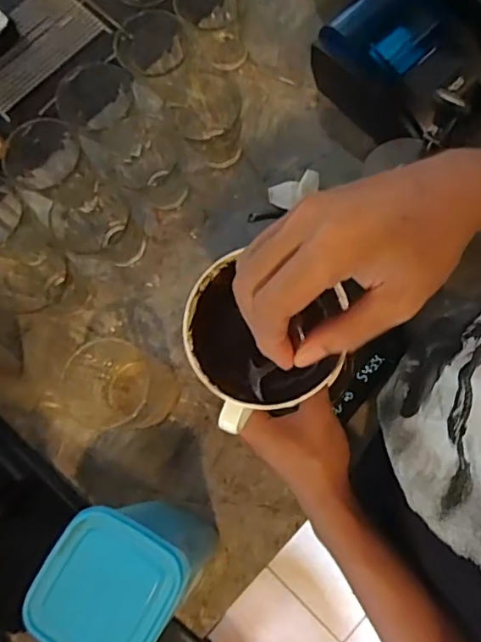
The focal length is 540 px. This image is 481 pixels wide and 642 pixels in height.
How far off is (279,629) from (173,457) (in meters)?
1.063

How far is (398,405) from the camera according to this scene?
1.284 ft

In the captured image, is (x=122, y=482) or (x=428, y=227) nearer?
(x=428, y=227)

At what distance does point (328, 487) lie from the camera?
0.415 metres

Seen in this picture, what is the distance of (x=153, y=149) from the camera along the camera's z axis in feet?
2.071

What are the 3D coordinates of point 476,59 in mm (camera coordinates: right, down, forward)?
(251, -278, 541)

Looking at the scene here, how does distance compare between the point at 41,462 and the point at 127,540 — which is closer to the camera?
the point at 127,540

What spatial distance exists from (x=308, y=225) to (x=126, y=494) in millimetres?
424

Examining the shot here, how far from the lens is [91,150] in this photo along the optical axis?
646 millimetres

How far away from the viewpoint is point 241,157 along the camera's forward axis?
2.156ft

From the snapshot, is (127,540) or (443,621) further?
(127,540)

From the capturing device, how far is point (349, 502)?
407 millimetres

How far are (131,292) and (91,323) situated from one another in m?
0.055

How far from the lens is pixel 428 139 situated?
454 millimetres

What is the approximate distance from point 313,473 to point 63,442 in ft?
0.998

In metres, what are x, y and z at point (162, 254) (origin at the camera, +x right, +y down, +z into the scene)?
(-0.082, -0.074, 0.639)

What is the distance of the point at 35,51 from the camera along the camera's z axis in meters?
0.659

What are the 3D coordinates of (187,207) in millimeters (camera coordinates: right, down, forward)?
(-55, -129, 644)

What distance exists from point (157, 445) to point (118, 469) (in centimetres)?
4.6

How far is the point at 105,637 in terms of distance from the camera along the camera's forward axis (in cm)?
41.3

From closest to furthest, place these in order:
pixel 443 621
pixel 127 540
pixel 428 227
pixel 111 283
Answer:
pixel 428 227, pixel 443 621, pixel 127 540, pixel 111 283

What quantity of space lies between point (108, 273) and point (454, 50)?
446 mm

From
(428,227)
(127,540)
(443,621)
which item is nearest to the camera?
(428,227)
